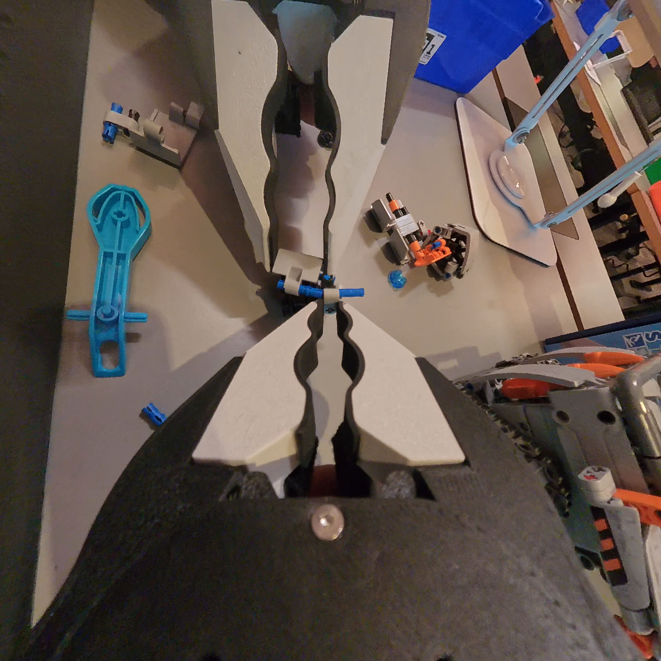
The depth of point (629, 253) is 2593 mm.
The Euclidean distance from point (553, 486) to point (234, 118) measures 218 mm.
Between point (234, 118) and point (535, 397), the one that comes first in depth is point (234, 118).
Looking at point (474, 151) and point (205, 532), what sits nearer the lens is point (205, 532).
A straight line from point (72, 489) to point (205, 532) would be 109 mm long.
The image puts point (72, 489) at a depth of 112 mm.
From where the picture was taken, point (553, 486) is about 131 mm away.
